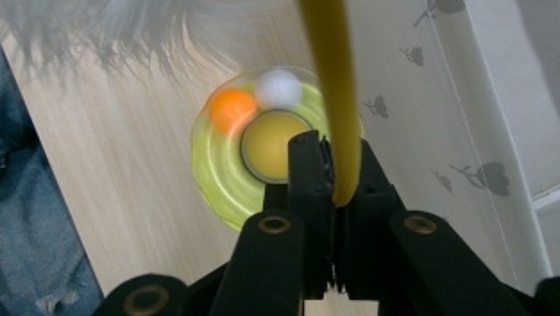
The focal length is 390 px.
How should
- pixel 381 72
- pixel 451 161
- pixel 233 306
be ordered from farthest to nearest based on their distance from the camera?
pixel 381 72 → pixel 451 161 → pixel 233 306

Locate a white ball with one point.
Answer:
[280, 88]

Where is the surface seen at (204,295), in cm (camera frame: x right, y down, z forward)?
(-1.3, 2.4, 6.8)

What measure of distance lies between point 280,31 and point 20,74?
228 mm

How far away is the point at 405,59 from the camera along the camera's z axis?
0.765ft

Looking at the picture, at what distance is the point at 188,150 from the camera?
35.4 centimetres

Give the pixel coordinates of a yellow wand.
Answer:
(324,59)

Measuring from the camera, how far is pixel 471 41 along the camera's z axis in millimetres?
178

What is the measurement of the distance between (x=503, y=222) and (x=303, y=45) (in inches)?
9.28

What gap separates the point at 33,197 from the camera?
378mm

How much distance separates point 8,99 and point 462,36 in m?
0.40

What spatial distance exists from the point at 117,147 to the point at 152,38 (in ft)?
0.33

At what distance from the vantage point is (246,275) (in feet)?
0.20

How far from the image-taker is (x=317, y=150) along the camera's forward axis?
4.20 inches

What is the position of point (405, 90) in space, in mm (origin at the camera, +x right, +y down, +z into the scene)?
(81, -44, 247)

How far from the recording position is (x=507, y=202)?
0.635ft

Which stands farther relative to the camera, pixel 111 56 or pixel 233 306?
pixel 111 56

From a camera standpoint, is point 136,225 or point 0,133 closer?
point 136,225

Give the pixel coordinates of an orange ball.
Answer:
(231,108)

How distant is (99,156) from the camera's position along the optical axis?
0.34 meters
